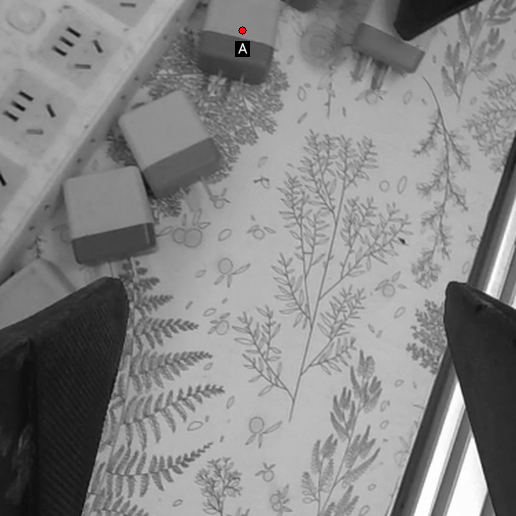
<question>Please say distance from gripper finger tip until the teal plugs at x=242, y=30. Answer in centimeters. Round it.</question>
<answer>roughly 19 cm</answer>
